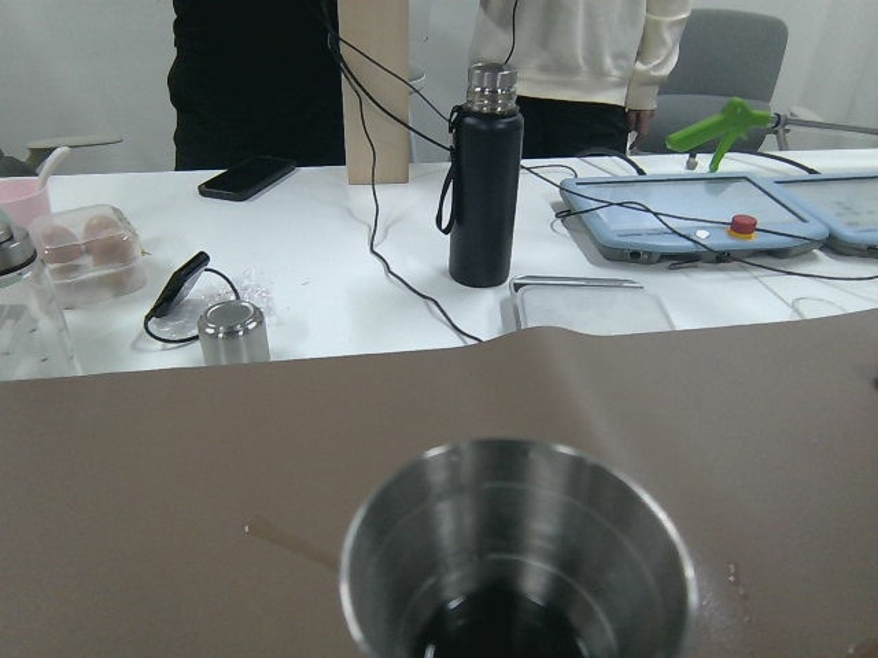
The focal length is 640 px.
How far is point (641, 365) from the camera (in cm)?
42.2
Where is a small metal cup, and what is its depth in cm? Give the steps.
Location: (233, 336)
Endpoints: (200, 336), (265, 328)
Span in the image = sqrt((265 - 200)**2 + (336 - 328)**2) = 65 px
Real span ~ 5.4 cm
Distance = focal length * real span / span in the image = 640 * 5.4 / 65 = 53.2 cm
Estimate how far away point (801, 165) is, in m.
1.050
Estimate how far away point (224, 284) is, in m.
0.696
